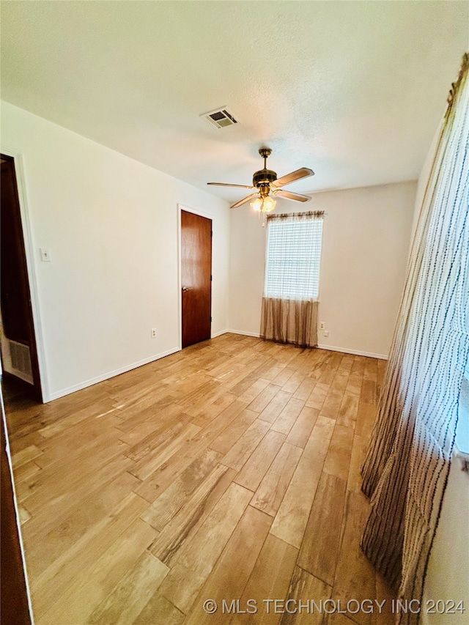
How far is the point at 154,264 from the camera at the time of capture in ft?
10.4

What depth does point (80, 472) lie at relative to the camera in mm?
1503

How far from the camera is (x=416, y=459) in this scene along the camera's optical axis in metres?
0.84

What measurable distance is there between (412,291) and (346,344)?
2833mm

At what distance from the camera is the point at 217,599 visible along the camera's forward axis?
945 millimetres

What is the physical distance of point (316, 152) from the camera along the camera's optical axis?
2496 mm

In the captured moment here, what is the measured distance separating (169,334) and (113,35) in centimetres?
295

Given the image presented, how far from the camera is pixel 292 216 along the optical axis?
3.92 m

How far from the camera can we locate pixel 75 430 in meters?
1.88

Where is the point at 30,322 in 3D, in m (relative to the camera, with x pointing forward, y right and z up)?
(2.14, -1.86, -0.09)

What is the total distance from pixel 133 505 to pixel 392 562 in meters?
1.27

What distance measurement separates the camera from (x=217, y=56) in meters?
1.39

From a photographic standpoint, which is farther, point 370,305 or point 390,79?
point 370,305

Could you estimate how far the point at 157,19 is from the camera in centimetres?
119

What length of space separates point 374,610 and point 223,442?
1095mm

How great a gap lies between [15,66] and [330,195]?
365 centimetres

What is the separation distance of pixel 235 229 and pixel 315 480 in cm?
409

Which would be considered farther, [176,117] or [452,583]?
[176,117]

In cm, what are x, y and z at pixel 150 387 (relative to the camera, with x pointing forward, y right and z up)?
(258, -93, -82)

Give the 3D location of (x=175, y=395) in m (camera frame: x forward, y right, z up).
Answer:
(2.44, -0.61, -0.86)

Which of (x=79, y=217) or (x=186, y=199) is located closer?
(x=79, y=217)

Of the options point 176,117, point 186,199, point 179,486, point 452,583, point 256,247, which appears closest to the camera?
point 452,583

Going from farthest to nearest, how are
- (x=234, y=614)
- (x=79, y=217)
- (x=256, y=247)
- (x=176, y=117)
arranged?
(x=256, y=247), (x=79, y=217), (x=176, y=117), (x=234, y=614)
